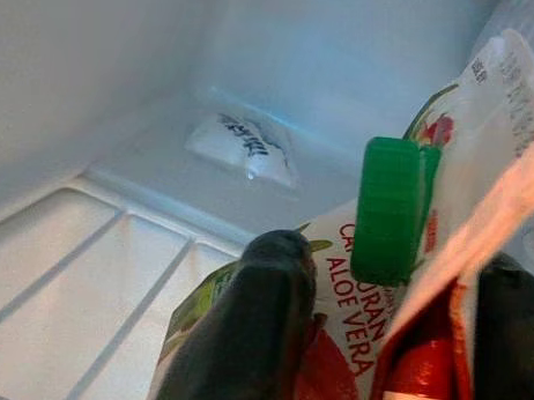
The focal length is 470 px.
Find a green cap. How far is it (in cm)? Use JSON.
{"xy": [388, 209], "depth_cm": 8.5}
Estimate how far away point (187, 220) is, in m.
0.195
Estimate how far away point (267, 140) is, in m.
0.267
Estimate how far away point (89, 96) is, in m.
0.182
